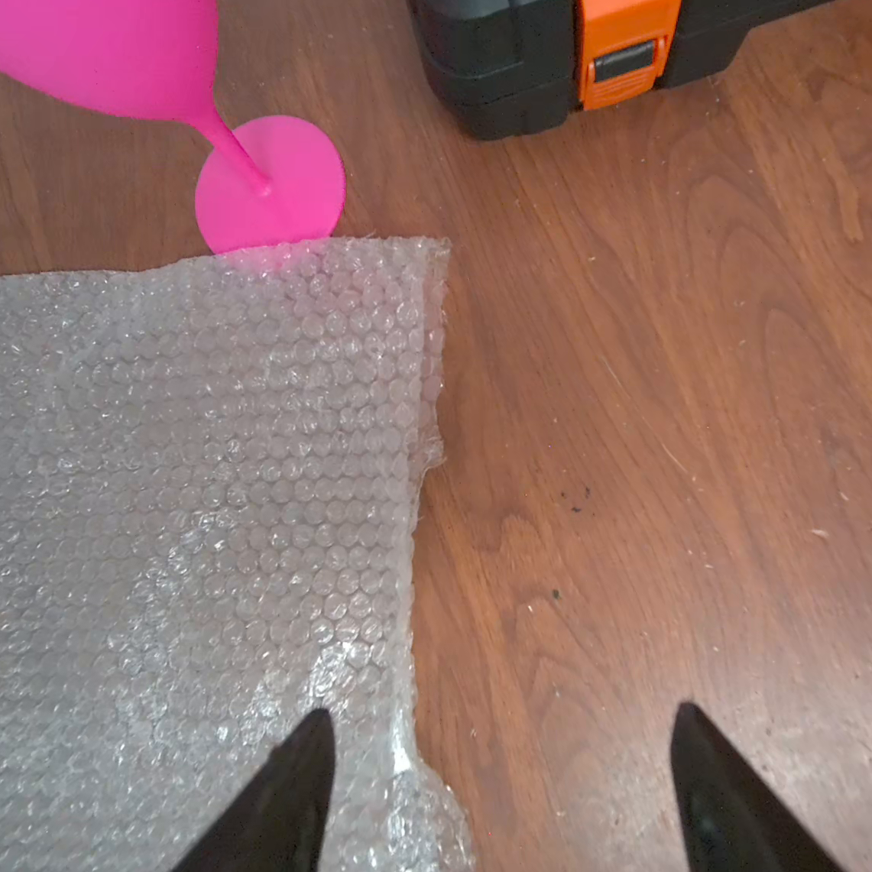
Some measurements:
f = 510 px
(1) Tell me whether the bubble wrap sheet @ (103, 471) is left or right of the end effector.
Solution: left
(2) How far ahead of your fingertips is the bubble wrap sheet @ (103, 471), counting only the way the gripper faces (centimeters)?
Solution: 14 cm
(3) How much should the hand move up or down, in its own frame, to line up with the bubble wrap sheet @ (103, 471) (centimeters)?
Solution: down: 3 cm
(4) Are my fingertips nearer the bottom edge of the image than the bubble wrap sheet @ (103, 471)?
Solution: yes
